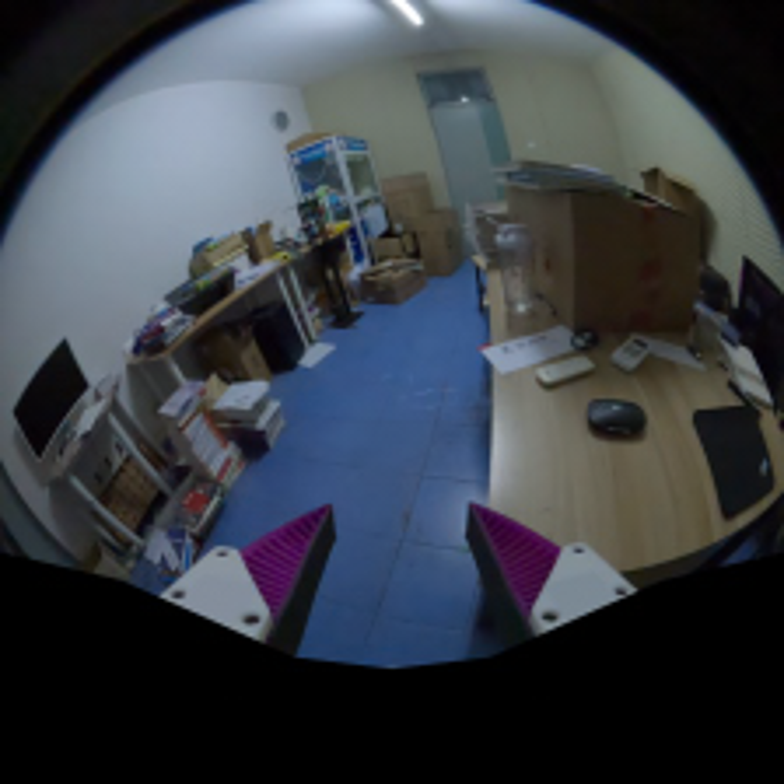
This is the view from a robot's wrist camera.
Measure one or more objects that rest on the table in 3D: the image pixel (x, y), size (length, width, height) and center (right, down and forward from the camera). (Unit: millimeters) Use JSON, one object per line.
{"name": "black computer mouse", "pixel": [621, 418], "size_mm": [93, 43, 31], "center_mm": [325, 38, 355]}

